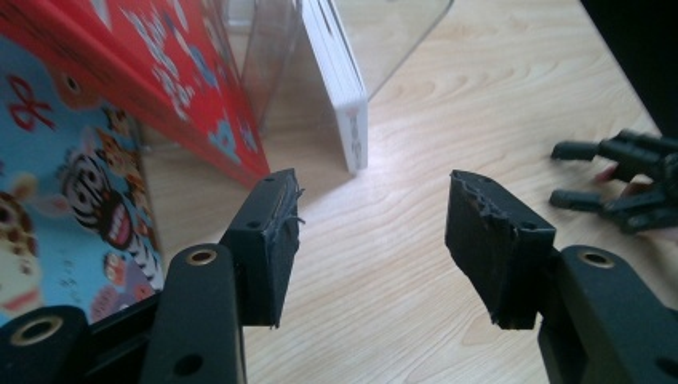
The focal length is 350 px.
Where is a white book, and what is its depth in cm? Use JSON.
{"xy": [339, 88], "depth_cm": 15.2}
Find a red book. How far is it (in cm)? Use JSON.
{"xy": [159, 79], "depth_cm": 12.2}
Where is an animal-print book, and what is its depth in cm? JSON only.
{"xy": [63, 199], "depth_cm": 13.9}
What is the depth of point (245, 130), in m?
0.218
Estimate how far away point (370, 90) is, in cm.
25.9
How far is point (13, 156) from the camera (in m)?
0.121
